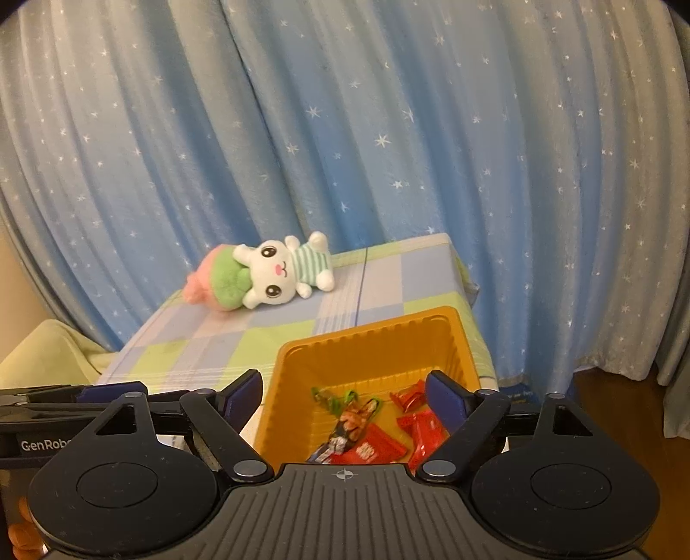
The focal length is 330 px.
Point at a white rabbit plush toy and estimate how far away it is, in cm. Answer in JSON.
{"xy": [281, 269], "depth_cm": 59.1}
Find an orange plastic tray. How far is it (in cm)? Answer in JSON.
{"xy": [377, 358], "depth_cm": 37.9}
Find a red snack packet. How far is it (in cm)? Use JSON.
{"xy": [425, 428], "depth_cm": 27.6}
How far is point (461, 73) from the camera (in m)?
0.550
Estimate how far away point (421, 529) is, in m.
0.041
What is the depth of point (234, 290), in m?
0.614
